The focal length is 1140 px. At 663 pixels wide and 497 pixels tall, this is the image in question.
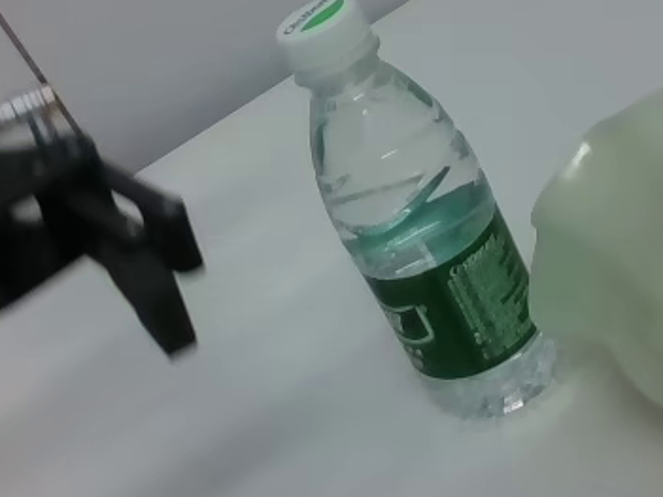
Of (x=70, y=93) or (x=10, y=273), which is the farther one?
(x=70, y=93)

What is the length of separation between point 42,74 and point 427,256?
0.489 m

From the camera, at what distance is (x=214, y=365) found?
23.08 inches

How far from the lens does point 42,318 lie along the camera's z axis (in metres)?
0.717

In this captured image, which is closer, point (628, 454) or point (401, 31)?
point (628, 454)

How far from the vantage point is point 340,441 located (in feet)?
1.622

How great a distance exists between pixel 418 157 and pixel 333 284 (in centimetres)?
20.3

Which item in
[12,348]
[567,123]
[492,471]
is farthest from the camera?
[12,348]

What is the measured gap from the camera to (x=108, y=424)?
23.17 inches

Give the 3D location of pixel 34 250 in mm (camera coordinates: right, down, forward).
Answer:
(-94, 1, 374)

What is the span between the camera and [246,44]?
856mm

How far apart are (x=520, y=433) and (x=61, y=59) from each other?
501 mm

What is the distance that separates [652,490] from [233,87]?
0.546 metres

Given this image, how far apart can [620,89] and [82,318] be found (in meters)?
0.340

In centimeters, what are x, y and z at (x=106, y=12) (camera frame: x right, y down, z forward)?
(-15.7, -16.6, 81.6)

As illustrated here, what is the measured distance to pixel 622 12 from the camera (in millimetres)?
693

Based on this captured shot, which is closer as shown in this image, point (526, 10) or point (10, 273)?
point (10, 273)

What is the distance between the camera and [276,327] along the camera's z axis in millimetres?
590

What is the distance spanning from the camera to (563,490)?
414 mm

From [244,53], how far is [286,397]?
1.277ft

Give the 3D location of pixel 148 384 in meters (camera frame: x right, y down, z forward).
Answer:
(-0.095, 0.070, 0.601)

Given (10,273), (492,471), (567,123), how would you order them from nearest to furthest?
(10,273) → (492,471) → (567,123)

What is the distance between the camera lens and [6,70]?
81.2cm
